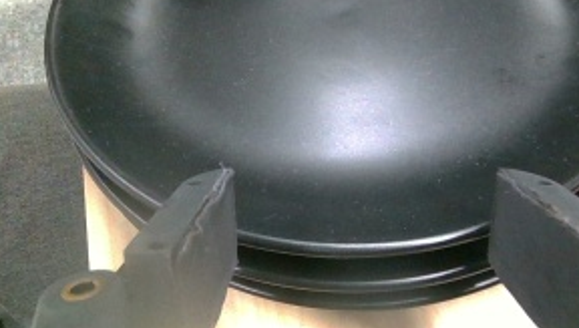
pixel (33, 115)/pixel (244, 170) closer to camera - Pixel (244, 170).
pixel (206, 272)/pixel (350, 316) closer to camera - Pixel (206, 272).
pixel (413, 57)/pixel (222, 282) closer to camera - Pixel (222, 282).
spatial distance pixel (222, 282) to pixel (350, 316) - 6.9 cm.
pixel (298, 45) z distance from camera - 18.0 cm.
direct distance pixel (33, 115)–pixel (244, 170) - 22.5 cm.
pixel (206, 272) / pixel (413, 57) distance - 12.7 cm.
